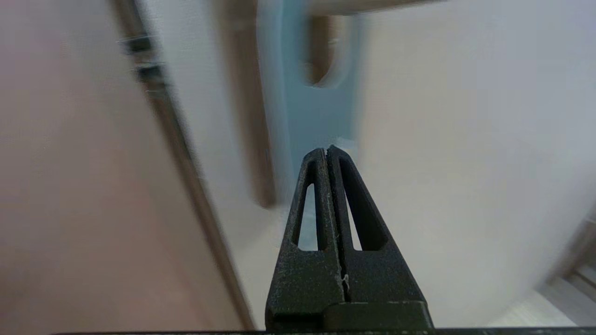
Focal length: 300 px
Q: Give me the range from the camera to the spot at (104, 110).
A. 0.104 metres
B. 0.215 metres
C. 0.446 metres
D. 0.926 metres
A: B. 0.215 metres
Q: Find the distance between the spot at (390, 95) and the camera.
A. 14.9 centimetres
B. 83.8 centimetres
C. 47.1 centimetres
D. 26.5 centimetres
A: D. 26.5 centimetres
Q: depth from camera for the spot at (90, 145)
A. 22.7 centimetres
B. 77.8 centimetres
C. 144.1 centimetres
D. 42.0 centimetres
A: A. 22.7 centimetres
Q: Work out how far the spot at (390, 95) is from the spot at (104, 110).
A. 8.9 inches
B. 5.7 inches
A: A. 8.9 inches
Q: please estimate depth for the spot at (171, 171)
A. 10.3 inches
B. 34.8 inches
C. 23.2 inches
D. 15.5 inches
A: A. 10.3 inches
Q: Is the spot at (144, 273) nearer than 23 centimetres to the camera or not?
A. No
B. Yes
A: A. No
